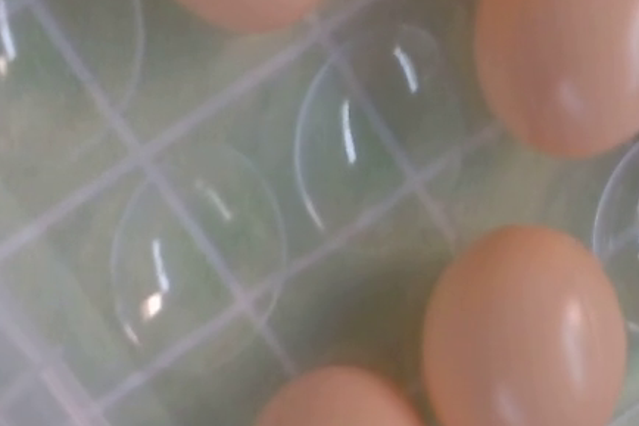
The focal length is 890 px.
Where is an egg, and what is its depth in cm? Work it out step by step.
Position in the image: (524, 347)
Endpoints: (421, 350), (626, 350)
Apparent size = 626 − 421 = 205 px
Physical size ≈ 4.1 cm
Depth = focal length × physical size ÷ apparent size = 890 × 4.1 ÷ 205 = 17.8 cm
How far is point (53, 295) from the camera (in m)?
0.198
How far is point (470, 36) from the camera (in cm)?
20.0
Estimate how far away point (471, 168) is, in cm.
20.5
